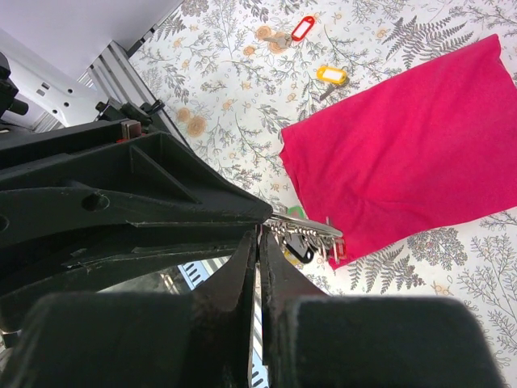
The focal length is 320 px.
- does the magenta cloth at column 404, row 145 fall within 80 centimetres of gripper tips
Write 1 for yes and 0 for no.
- 1
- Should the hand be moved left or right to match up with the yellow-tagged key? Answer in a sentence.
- For the yellow-tagged key, it's right.
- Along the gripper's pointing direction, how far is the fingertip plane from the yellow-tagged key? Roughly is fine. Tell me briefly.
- Looks like 37 centimetres.
